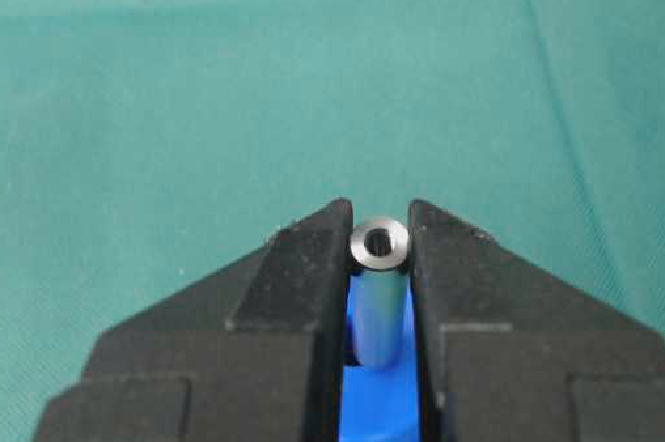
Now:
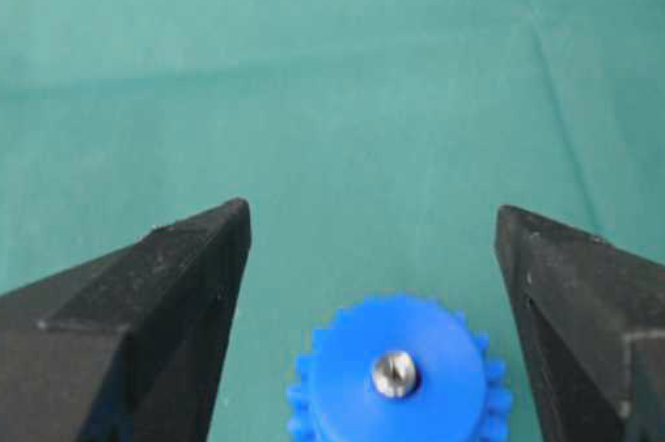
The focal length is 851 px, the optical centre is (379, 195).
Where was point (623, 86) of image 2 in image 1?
[618, 47]
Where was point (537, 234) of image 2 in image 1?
on the gripper
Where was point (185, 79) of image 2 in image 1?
[140, 16]
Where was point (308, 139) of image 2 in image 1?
[272, 86]
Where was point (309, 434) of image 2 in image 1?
hidden
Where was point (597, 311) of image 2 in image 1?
on the gripper
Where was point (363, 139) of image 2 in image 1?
[333, 89]
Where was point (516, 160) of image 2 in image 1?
[499, 118]
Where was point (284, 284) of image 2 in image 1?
[237, 240]
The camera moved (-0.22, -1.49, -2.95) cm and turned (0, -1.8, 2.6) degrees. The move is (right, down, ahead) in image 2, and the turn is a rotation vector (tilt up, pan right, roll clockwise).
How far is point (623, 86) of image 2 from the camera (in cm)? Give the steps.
Same point in image 1: (618, 47)
Lens distortion: small
Without the rotation = (618, 47) rotated by (0, 1.8, -2.6) degrees = (640, 34)
Shift in y = 34 - 86 = -52 px
Pixels from centre = 34 - 195 = -161 px
Depth = (focal length · move down - pixels from centre · move ahead) / shift = (851 · (-1.49) - (-161) · (-2.95)) / (-52) = (-1267.99 - 474.95) / (-52) = -1742.94 / (-52) = 33.5 cm
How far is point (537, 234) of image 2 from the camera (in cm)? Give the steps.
Same point in image 1: it moves with the camera, so can't triangulate
Depth by eye ≈ 13.6 cm
